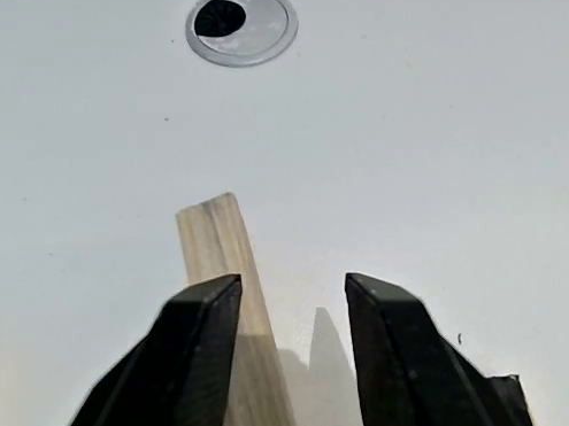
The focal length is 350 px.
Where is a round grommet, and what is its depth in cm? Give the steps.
Position in the image: (243, 25)
Edge pixels: (186, 25), (297, 25)
Apparent size = 297 - 186 = 111 px
Actual size ≈ 5.8 cm
Distance from the camera = focal length · actual size / apparent size = 350 · 5.8 / 111 = 18.3 cm
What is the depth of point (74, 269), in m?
0.135
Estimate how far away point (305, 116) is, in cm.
16.3
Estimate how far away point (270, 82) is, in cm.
17.0
